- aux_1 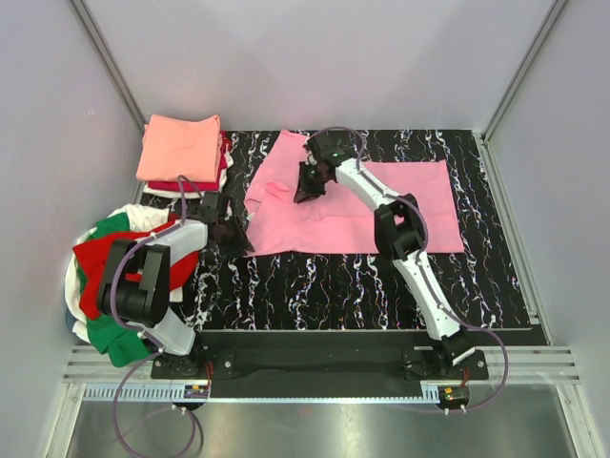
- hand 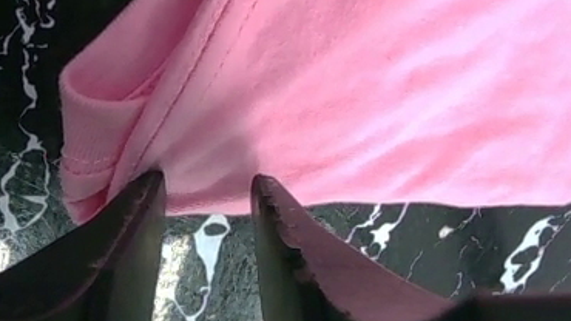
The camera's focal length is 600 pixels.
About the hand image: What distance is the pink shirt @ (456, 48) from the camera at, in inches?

6.1 inches

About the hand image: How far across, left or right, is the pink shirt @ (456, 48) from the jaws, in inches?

right: 2.6 inches

